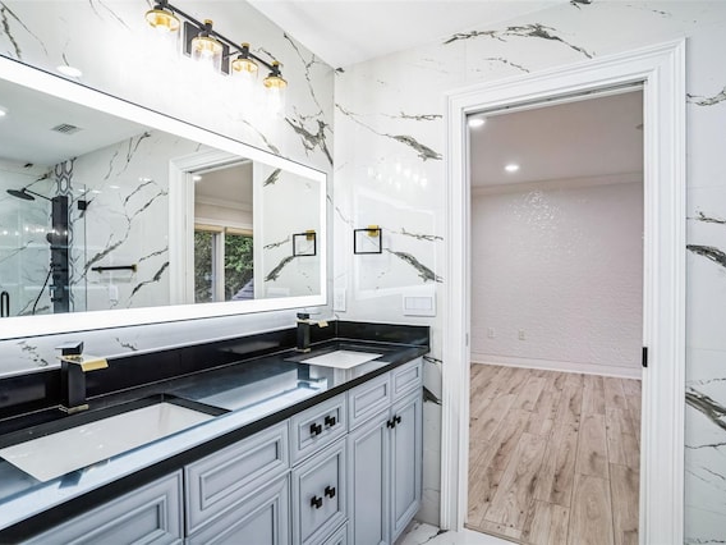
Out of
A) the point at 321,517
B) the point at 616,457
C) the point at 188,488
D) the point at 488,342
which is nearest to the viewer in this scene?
the point at 188,488

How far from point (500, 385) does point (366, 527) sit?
3.38m

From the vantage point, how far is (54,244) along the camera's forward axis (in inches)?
48.9

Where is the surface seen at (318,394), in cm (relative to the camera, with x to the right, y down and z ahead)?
(-14, 40, 135)

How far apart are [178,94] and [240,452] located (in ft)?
4.35

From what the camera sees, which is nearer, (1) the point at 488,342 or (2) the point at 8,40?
(2) the point at 8,40

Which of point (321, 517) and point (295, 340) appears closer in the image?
point (321, 517)

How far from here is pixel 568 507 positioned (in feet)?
7.55

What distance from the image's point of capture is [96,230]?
1.34 m

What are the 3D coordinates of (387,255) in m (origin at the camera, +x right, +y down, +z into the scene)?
(0.14, -0.10, 2.36)

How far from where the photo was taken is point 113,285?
1383 millimetres

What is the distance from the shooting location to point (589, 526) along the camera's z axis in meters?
2.14

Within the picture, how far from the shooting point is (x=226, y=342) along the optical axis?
1759 mm

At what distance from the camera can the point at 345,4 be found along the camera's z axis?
1.93m

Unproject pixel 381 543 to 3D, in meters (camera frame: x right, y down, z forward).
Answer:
(0.08, 1.17, 1.79)

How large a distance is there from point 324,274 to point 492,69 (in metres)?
1.39

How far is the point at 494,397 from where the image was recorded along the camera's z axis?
14.0 feet

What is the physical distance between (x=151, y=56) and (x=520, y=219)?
5.00 metres

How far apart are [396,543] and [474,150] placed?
3.46 m

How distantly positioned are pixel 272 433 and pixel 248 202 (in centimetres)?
113

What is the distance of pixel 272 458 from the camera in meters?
1.19

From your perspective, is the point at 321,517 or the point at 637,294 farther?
the point at 637,294

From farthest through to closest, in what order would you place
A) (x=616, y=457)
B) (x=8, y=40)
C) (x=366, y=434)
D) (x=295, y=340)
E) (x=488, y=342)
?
(x=488, y=342) > (x=616, y=457) > (x=295, y=340) > (x=366, y=434) > (x=8, y=40)
